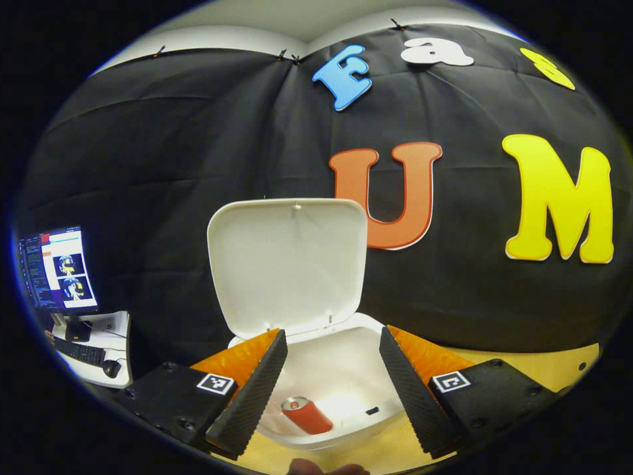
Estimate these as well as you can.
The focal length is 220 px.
How far away does the surface at 438,240 sit from the point where this was shot? 41.3 cm
Tell me the distance from the viewpoint to the surface at 421,246. 44.3 cm
Say the depth of the surface at 204,177. 64.3 cm
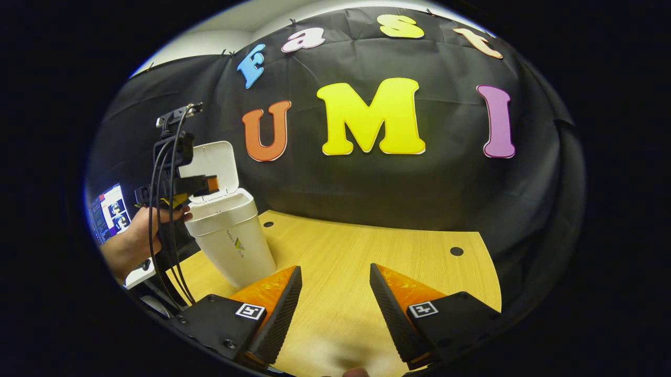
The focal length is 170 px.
How far away does the surface at 239,239 sit from the point where this was shot? 34.1 cm
Tell me the distance from the viewpoint to the black cloth wall near 393,188. 56.2 cm
Say the depth of the pale wooden desktop near 357,256. 52.4 cm
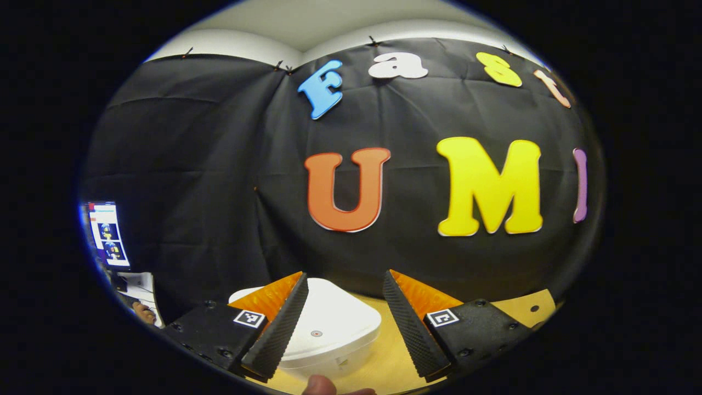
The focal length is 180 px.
How far away does the surface at 437,187 sit from the point where this was shot? 42.6 cm
Tell me the distance from the viewpoint to the surface at 340,266. 57.8 cm
Say the depth of the surface at 360,275. 54.8 cm
